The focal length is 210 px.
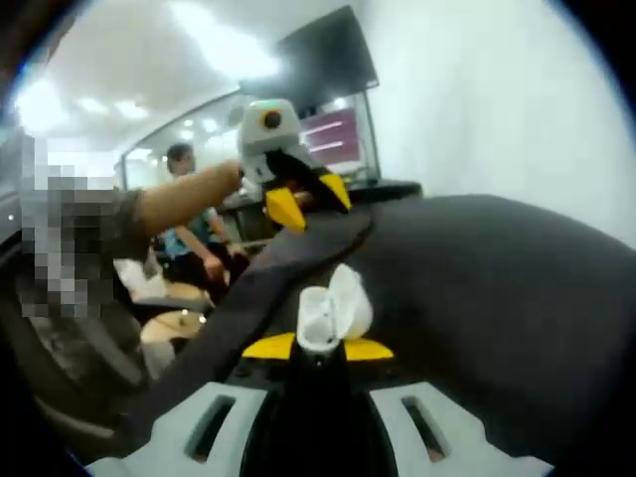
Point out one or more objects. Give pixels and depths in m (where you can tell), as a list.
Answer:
- open white plastic charging case (334,310): 0.108 m
- black table (497,298)

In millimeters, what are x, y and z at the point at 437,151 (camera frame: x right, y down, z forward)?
(633, -471, 922)

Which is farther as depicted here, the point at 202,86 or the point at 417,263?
the point at 202,86

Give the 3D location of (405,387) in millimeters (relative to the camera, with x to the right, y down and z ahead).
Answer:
(32, 54, 58)

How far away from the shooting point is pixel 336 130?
0.70 meters

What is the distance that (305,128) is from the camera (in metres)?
0.78

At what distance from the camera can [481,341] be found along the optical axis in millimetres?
91

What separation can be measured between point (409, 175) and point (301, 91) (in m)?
1.07

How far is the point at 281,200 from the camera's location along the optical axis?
184 millimetres

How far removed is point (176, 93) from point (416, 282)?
3.64m

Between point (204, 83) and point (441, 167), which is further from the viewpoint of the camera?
point (204, 83)

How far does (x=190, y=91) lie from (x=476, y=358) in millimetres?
3609

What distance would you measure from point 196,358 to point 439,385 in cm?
16.0

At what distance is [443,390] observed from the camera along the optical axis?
7.2 centimetres

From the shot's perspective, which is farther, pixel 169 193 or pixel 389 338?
pixel 169 193

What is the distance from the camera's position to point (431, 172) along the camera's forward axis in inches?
41.72

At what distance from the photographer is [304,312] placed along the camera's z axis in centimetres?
11.1

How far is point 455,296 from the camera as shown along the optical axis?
142mm
